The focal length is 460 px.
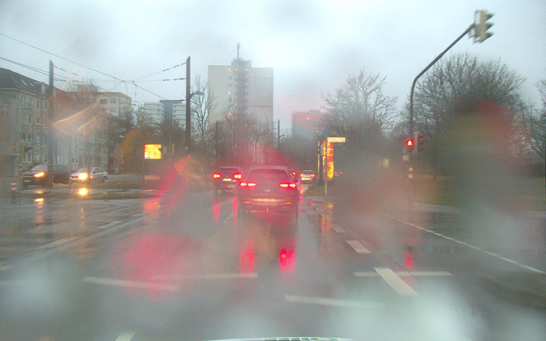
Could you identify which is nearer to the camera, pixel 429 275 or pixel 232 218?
pixel 429 275

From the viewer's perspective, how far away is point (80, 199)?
2038cm

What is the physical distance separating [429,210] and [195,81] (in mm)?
21761

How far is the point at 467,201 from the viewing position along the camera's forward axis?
23.0 meters

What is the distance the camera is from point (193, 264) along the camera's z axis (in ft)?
24.2

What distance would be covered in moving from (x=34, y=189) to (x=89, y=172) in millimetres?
15856

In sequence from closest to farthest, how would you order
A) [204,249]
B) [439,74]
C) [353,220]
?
[204,249] < [353,220] < [439,74]

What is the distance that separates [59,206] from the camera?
2162 centimetres

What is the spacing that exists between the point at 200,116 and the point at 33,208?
16.6m

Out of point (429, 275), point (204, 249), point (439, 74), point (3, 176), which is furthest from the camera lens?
point (439, 74)

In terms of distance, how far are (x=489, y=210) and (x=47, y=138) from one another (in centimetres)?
2581

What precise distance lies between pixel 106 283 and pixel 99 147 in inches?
2652

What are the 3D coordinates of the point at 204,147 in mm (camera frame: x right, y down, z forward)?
(-5681, -1539, 35649)

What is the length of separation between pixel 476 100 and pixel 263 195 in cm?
2771

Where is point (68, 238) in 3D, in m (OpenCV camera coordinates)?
(-4.51, 1.46, 9.93)

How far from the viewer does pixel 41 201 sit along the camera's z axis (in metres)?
21.2

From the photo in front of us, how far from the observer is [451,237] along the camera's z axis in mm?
10885

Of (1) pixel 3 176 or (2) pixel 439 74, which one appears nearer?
(1) pixel 3 176

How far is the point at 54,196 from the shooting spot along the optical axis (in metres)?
23.7

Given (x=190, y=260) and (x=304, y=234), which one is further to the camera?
(x=304, y=234)

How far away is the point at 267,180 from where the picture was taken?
1301 cm

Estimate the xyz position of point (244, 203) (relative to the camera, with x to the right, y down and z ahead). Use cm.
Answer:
(-93, 96, 1300)

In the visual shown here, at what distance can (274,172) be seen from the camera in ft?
42.9
